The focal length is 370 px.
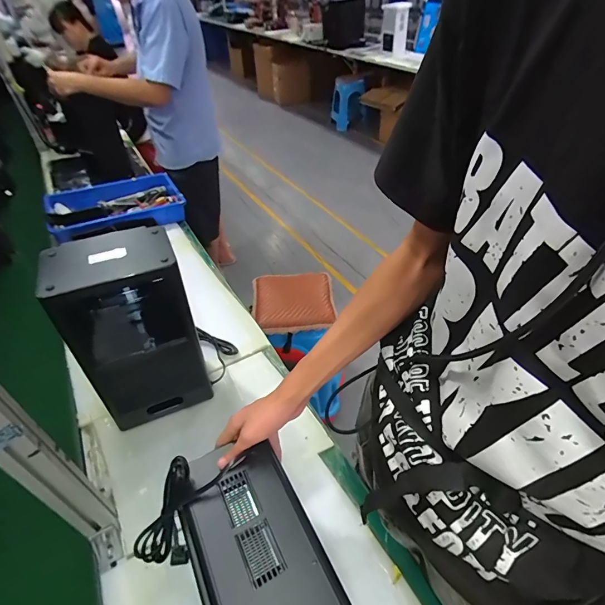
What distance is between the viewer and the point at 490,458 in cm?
27.9

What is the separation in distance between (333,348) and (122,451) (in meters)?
0.483

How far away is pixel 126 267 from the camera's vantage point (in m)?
0.566

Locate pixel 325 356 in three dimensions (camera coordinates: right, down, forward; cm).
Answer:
(2.9, 6.7, 46.6)

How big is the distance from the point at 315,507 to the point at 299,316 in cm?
70.4

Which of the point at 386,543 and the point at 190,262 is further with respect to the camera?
the point at 190,262

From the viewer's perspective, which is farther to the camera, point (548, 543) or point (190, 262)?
point (190, 262)

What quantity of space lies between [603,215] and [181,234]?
128.8 centimetres

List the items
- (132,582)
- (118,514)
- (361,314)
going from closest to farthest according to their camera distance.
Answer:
1. (361,314)
2. (132,582)
3. (118,514)

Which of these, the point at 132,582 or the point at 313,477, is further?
the point at 313,477

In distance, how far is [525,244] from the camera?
22.5 centimetres

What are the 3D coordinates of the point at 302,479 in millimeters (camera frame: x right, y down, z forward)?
(1, 326, 689)

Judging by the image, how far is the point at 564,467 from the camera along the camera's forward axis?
0.770 ft

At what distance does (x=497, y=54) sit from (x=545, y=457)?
0.255m

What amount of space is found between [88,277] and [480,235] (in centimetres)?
52.1

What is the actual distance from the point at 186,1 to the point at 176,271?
4.768ft

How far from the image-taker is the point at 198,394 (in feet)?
2.570

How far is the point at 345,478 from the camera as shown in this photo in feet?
2.210

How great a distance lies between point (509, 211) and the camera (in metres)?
0.240

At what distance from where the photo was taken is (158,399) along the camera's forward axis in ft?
2.412

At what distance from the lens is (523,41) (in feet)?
0.696

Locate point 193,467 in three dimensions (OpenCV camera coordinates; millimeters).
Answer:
(-145, 219, 496)

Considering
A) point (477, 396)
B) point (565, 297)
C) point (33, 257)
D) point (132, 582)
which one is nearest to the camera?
point (565, 297)
